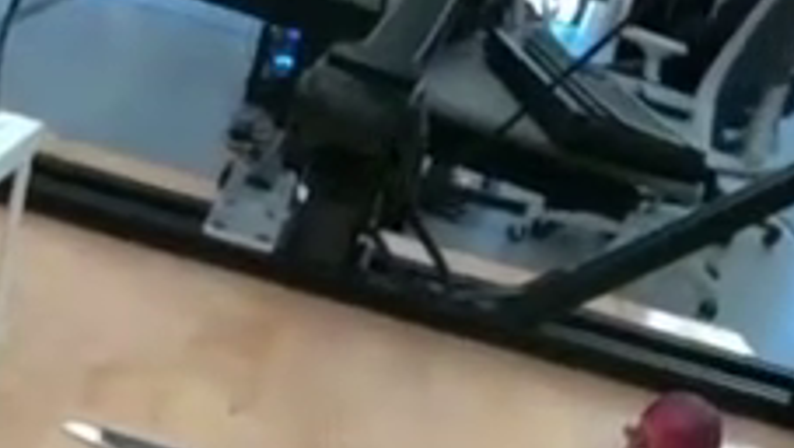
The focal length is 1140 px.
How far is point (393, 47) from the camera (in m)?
0.738
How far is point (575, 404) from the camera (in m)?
0.728
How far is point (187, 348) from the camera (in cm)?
65.5
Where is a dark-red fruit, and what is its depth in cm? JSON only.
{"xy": [673, 439], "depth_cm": 65.6}
